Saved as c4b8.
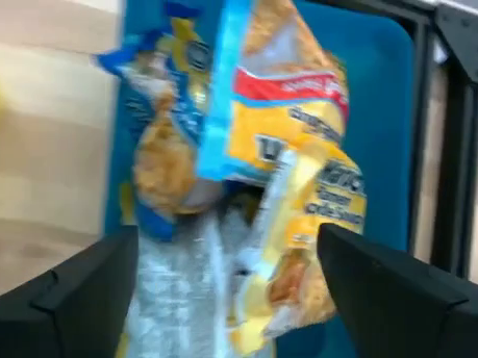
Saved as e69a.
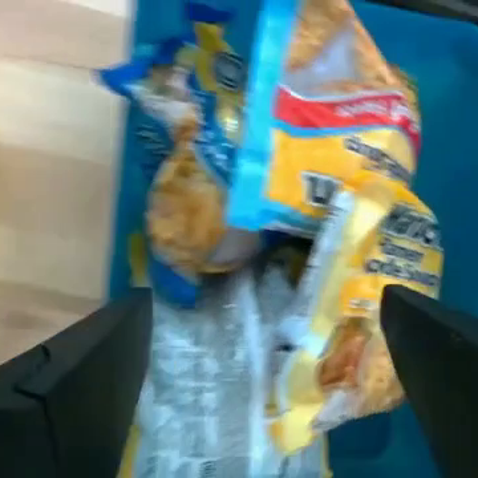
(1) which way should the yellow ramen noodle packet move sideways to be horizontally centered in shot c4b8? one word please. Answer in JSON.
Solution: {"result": "left"}
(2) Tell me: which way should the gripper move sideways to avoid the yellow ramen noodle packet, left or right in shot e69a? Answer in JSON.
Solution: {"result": "left"}
